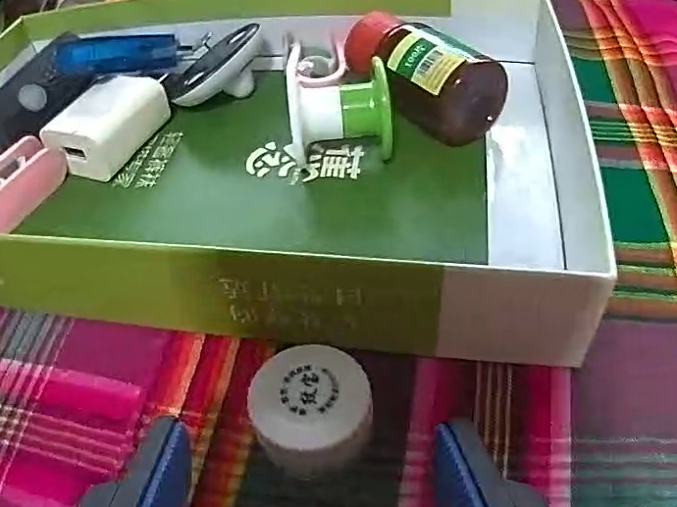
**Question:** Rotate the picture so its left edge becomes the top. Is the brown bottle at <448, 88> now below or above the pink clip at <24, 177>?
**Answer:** Below

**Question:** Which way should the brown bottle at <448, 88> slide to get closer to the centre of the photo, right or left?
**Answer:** Left

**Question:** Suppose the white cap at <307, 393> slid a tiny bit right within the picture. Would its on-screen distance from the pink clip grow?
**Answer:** Yes

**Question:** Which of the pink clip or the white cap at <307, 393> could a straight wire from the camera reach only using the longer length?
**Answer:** The pink clip

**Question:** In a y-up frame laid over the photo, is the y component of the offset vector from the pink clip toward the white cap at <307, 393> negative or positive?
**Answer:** Negative

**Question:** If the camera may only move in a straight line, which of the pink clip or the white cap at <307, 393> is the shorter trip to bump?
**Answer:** The white cap

